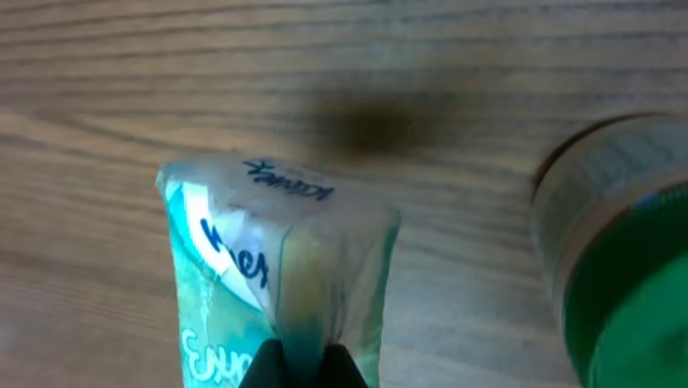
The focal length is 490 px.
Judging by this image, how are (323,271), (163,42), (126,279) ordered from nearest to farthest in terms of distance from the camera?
(323,271) → (163,42) → (126,279)

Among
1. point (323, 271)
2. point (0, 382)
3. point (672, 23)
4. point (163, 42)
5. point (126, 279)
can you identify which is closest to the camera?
point (323, 271)

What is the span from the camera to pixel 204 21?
6.87 inches

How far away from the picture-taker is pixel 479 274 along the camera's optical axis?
18.6cm

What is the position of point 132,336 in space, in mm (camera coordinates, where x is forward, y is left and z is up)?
(236, 106, -71)

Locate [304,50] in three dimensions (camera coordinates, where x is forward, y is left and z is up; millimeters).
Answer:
(170, 14, 51)

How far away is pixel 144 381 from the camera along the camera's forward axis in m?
0.246

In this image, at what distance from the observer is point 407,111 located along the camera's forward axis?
6.71 inches

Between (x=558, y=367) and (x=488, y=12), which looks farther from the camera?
(x=558, y=367)

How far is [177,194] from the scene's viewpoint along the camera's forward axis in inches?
3.88

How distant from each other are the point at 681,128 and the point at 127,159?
0.197 m

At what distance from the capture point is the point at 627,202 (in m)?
0.110

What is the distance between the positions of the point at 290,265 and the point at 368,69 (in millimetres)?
102

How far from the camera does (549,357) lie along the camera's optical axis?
0.191m

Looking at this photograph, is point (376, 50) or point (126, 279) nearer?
point (376, 50)

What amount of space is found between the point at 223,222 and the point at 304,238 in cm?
1.8

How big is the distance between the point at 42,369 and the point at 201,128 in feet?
0.595

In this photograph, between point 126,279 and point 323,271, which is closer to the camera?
point 323,271

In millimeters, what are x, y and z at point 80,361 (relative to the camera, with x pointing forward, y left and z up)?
(252, 141, -90)

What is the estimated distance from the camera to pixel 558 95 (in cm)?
15.8

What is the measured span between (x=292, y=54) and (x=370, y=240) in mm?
99

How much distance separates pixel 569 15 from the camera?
0.150 metres

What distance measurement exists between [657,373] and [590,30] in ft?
0.336
